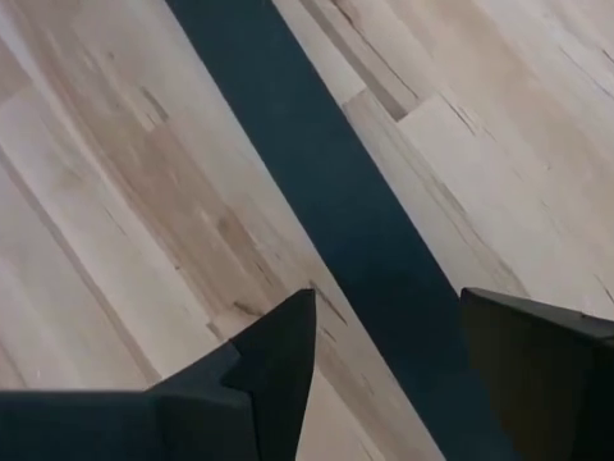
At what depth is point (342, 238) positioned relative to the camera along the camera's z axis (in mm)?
267

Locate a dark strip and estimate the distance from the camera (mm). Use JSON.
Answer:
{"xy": [320, 192], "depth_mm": 270}

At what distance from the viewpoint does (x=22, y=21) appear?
0.31 m

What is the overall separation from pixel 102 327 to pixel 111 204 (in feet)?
0.27

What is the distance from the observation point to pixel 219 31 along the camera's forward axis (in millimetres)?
286

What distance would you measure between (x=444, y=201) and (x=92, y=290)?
0.24m

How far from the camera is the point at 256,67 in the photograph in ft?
0.92

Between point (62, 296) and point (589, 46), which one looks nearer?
point (589, 46)

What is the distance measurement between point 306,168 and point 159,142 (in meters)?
0.10

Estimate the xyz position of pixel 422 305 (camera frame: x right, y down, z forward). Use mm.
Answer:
(74, 48, 257)

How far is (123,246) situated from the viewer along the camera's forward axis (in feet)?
0.95

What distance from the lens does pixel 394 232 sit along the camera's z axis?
10.29 inches

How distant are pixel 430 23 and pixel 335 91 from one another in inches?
2.99

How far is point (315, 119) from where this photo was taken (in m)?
0.27

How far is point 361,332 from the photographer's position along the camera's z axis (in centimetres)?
26.2

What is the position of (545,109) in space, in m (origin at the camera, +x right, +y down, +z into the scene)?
(0.152, -0.077, 0.249)

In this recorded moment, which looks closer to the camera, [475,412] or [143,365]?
[475,412]

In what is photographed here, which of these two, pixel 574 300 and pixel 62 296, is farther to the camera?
pixel 62 296
